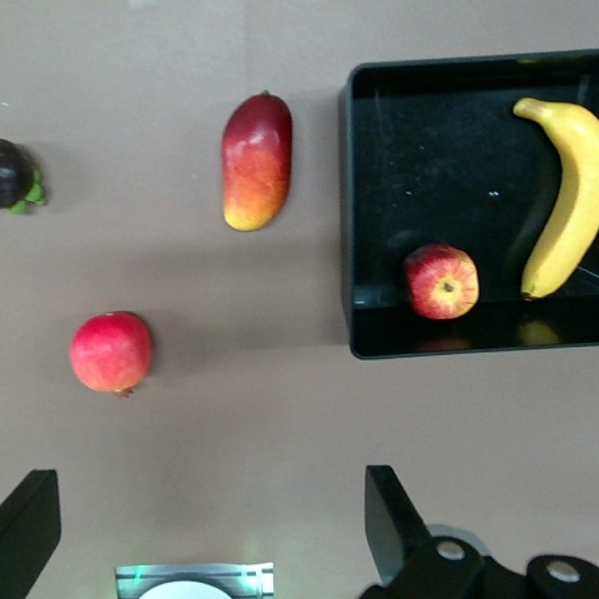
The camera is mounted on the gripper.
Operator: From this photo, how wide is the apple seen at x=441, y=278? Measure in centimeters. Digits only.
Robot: 6
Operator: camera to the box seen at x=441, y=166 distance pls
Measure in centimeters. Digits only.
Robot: 50
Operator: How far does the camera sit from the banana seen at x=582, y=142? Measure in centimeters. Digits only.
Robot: 46
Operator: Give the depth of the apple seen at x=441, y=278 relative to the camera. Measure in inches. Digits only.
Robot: 19
